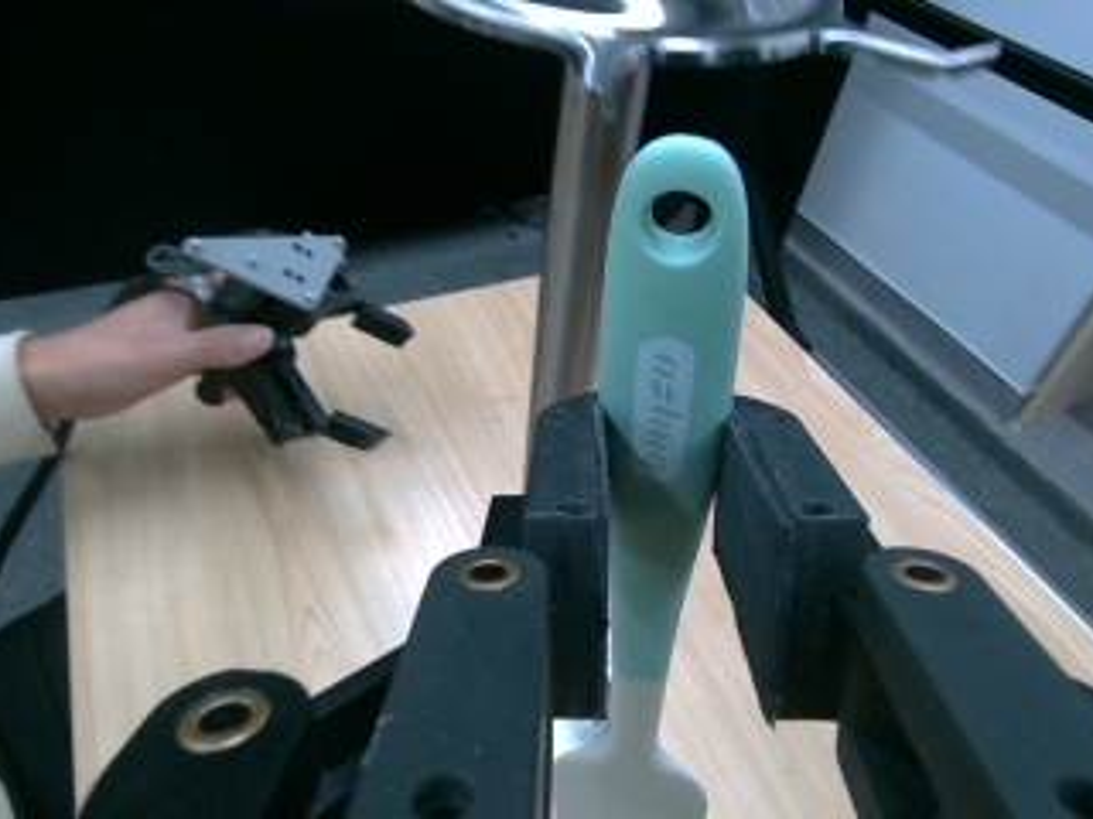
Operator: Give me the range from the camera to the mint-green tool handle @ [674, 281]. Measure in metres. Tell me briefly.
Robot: The z-distance from the camera to the mint-green tool handle @ [674, 281] is 0.089 m.
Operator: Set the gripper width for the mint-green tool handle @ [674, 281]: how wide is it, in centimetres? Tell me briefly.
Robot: Edge to edge, the mint-green tool handle @ [674, 281] spans 1.6 cm.
